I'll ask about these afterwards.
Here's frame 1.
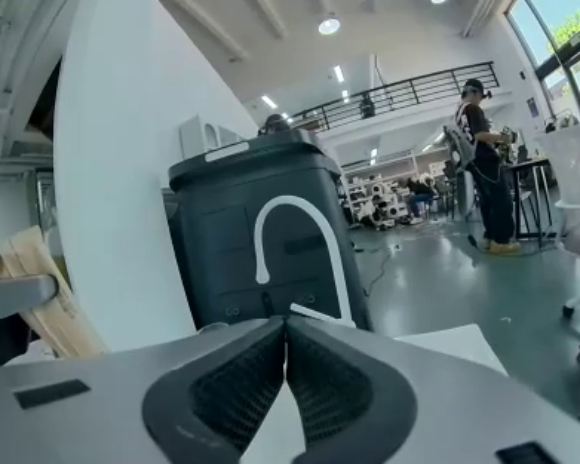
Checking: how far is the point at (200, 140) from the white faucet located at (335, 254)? Around 6.3 feet.
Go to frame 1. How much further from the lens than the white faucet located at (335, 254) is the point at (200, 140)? Around 4.8 feet.
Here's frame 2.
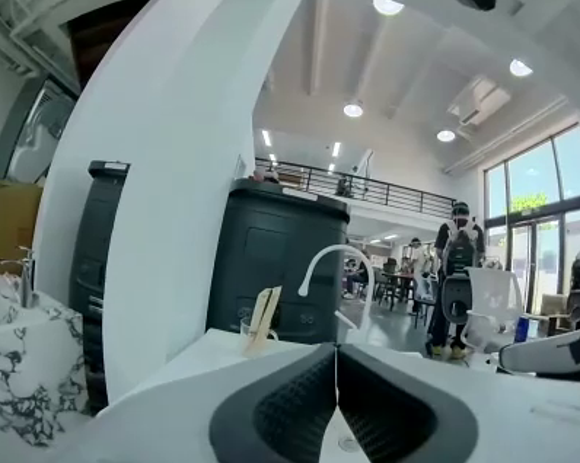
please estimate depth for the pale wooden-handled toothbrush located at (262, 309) Around 1.8 feet.
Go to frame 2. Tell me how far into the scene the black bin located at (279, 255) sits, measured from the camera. Around 2.7 feet.
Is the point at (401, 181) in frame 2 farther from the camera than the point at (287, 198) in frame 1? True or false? True.
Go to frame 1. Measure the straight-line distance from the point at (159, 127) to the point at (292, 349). Around 7.0 feet.
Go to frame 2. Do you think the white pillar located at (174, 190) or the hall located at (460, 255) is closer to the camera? The white pillar.
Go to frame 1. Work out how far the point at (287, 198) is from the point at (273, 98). Around 20.7 feet.
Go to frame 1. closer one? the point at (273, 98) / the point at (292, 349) The point at (292, 349).
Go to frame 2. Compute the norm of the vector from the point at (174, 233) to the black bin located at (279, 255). Around 1.3 feet.
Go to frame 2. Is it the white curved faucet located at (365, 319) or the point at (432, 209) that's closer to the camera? The white curved faucet located at (365, 319).
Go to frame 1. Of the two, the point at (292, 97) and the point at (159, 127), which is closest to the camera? The point at (159, 127).
